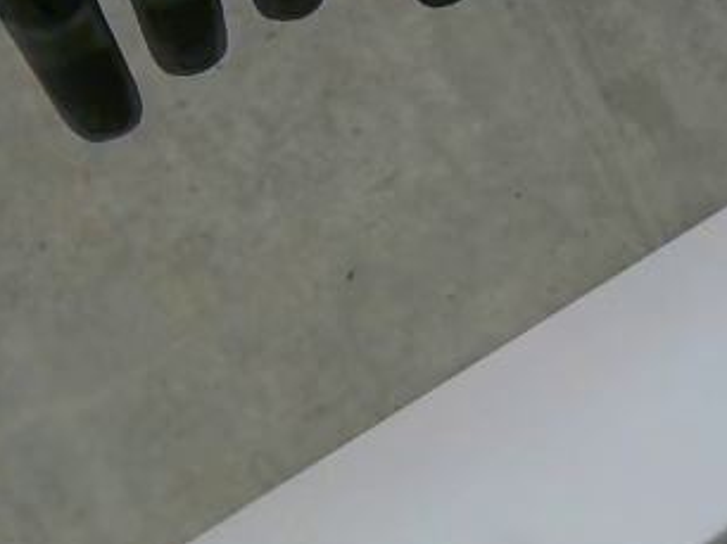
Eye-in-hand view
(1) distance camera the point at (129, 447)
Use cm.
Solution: 64.7 cm from the camera.
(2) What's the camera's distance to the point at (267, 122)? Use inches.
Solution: 25.1 in or so.
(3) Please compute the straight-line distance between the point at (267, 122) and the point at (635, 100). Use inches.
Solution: Just about 10.2 in.
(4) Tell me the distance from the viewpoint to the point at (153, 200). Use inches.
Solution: About 24.9 in from the camera.
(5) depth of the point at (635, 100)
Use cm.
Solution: I'd say 66.4 cm.
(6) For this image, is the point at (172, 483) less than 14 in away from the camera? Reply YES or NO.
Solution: NO
